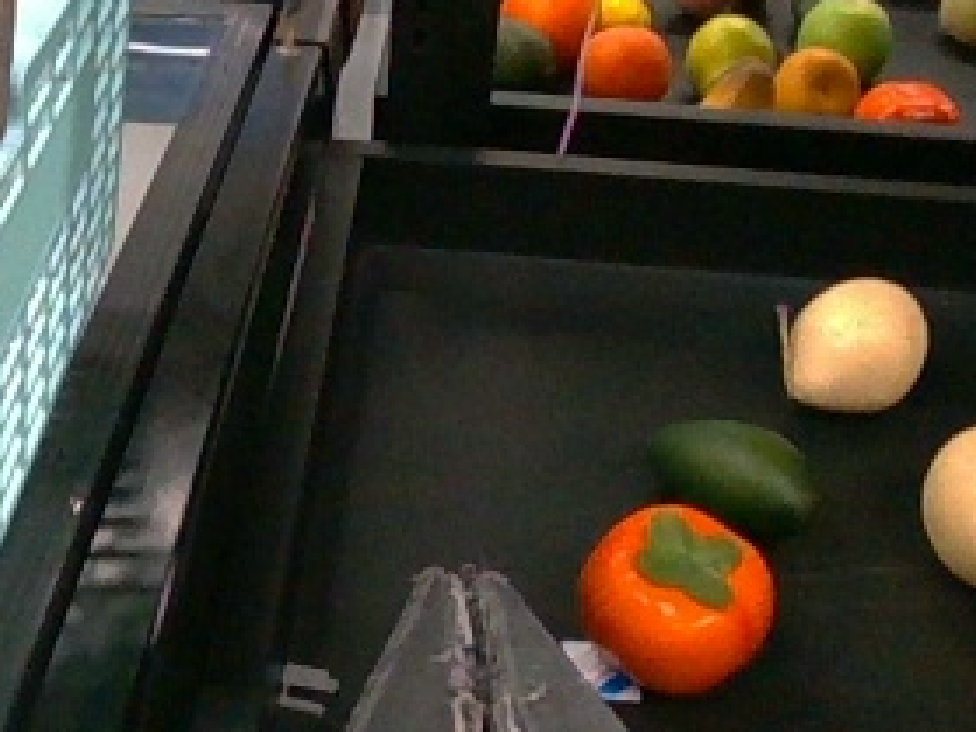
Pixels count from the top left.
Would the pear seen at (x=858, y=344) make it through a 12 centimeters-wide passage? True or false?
true

